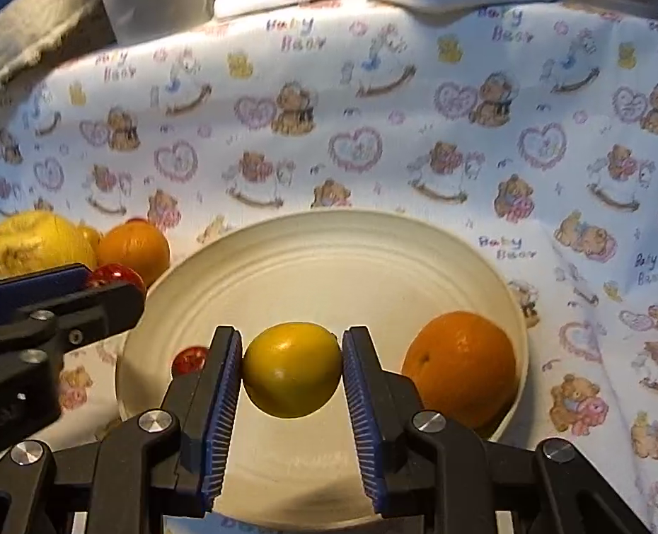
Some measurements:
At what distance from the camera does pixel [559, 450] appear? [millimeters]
71 mm.

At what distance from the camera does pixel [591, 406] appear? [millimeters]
170 mm.

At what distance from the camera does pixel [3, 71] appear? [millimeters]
233 mm.

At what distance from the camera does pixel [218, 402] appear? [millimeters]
89 mm.

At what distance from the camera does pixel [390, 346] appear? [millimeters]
212 mm.

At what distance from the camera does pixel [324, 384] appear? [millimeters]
120 mm.

